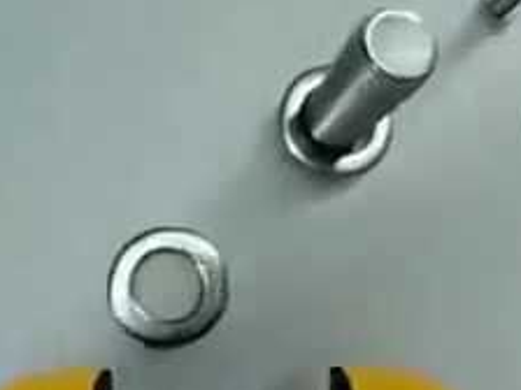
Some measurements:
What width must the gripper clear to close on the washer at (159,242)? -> 0.037 m.
